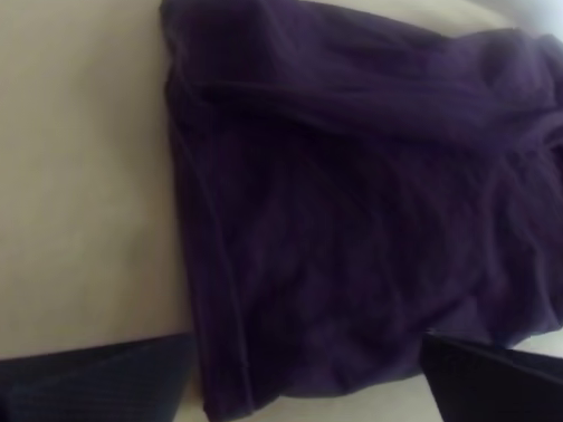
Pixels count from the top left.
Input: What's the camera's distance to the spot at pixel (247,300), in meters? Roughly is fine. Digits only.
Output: 0.17
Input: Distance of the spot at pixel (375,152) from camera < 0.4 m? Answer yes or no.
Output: yes
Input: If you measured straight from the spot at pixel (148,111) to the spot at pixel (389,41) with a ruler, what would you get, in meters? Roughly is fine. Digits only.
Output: 0.22
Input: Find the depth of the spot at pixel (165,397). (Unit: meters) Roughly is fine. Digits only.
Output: 0.09
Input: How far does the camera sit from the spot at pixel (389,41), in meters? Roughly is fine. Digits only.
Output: 0.31
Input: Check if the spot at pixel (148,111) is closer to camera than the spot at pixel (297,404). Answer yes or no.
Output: no
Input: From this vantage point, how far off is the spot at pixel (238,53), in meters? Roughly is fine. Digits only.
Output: 0.21
